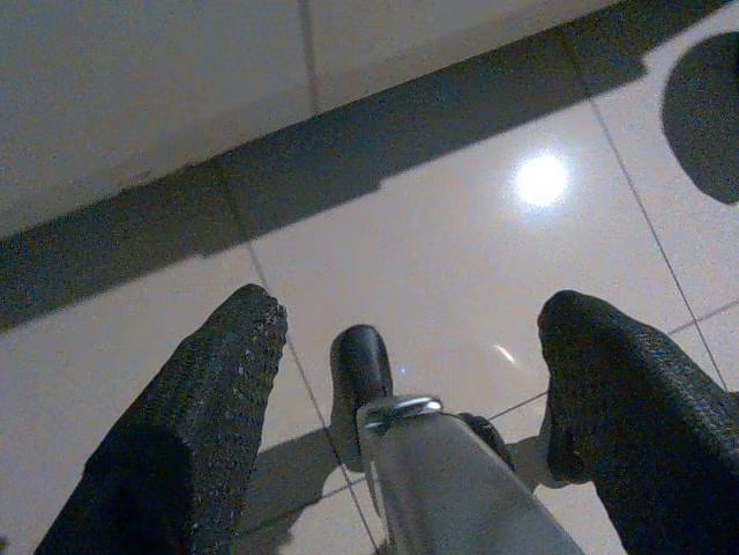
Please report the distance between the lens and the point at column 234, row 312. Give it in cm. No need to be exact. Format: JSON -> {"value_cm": 9}
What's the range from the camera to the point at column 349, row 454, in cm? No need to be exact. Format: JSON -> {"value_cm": 64}
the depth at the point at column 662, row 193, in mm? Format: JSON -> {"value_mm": 704}
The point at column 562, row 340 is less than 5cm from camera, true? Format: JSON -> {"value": false}
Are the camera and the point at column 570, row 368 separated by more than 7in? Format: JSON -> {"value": false}
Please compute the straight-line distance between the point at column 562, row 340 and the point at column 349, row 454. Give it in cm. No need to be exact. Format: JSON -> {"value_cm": 60}
